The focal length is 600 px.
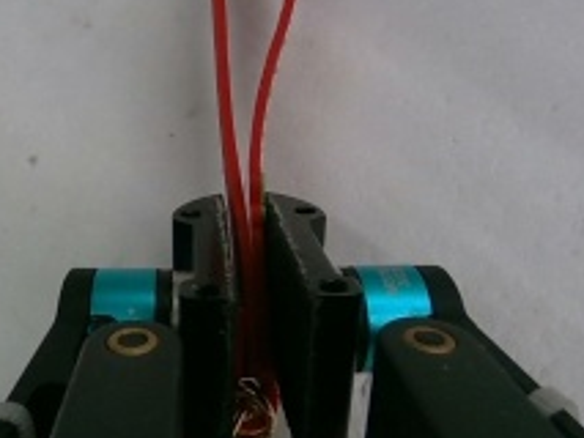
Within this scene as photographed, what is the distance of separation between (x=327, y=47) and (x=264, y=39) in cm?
1.4

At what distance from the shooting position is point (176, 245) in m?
0.094

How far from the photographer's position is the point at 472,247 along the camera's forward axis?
12.4cm

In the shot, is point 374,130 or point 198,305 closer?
point 198,305

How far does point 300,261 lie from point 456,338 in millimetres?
22

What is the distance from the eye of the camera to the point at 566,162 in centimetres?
13.0

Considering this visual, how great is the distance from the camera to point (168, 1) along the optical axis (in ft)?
0.446

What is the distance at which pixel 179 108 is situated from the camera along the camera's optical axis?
0.129 m

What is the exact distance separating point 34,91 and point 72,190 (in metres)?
0.026

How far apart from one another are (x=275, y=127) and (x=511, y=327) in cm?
6.0

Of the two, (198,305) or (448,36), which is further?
(448,36)

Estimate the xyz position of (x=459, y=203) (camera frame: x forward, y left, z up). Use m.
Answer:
(0.126, -0.032, 0.003)

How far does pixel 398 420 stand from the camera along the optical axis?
0.068 meters

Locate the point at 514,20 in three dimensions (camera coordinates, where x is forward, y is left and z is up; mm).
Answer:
(137, -46, 42)

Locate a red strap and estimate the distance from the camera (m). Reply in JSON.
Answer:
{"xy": [256, 47], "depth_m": 0.134}

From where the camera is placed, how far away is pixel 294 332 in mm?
85

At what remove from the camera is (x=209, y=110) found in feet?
0.425

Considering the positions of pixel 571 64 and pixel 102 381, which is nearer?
pixel 102 381
